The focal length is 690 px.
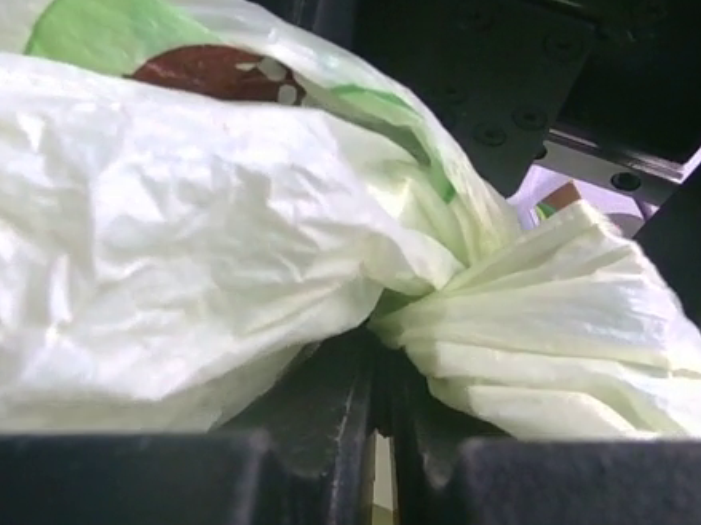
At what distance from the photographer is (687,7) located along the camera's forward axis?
0.099 m

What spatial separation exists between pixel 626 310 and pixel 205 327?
0.050 metres

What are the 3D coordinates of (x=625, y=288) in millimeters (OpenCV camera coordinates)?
(34, 3, 84)

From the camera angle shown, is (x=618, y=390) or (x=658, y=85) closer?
(x=618, y=390)

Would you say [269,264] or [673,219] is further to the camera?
[673,219]

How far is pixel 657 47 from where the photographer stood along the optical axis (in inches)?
4.23

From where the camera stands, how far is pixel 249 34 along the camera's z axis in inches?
3.37

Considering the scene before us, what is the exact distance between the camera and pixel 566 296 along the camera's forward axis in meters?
0.085

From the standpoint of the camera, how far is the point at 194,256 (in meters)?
0.077

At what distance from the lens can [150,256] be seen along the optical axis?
0.076 meters

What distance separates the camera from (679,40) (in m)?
0.105

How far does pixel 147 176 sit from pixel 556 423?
5.2 centimetres

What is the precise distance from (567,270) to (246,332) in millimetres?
43

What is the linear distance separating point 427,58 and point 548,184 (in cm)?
34.7

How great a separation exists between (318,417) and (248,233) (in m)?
0.024

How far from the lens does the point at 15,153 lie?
2.94 inches

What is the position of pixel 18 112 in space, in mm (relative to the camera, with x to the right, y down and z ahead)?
(-36, -16, 77)

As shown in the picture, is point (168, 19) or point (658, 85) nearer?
point (168, 19)

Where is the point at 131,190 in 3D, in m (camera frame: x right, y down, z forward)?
(-0.023, -0.008, 0.075)

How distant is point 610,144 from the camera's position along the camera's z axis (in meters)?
0.131

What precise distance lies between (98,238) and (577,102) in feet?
0.293
